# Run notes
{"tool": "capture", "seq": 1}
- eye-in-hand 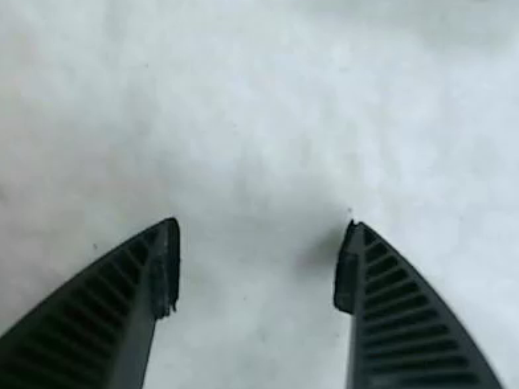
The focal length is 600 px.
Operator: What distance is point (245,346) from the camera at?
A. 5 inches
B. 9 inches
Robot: A
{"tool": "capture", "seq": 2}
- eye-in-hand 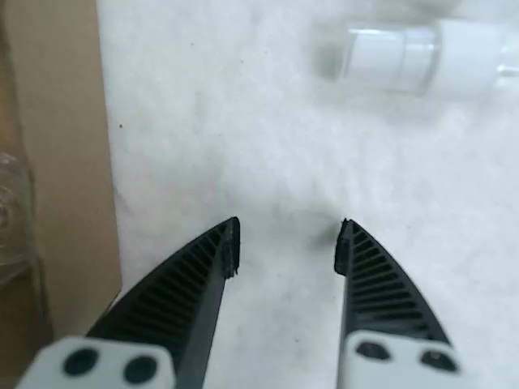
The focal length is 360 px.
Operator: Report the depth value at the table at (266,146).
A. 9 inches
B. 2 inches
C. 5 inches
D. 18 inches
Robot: C
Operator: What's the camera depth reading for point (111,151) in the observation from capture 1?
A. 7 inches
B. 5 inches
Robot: B
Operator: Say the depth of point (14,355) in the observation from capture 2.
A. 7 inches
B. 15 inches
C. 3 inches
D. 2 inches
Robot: C
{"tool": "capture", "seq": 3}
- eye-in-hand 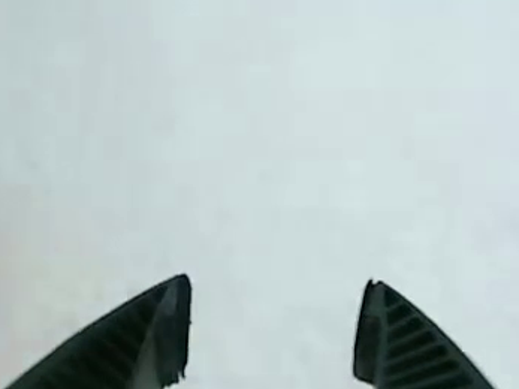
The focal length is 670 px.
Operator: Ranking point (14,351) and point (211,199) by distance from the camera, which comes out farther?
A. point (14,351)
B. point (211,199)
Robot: B
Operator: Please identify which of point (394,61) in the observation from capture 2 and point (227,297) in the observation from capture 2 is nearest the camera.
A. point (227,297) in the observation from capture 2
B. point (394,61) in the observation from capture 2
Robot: B
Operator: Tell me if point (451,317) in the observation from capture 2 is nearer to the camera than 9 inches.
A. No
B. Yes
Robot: B
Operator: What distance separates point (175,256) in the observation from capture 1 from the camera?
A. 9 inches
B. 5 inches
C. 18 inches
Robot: B
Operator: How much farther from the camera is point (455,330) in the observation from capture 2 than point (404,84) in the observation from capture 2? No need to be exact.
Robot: 1 inch
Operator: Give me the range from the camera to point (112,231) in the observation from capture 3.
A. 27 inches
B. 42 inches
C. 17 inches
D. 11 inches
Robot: D
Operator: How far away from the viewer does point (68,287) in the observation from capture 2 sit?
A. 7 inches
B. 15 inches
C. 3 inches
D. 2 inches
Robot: C
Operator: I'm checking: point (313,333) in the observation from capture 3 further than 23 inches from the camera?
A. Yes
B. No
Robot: B
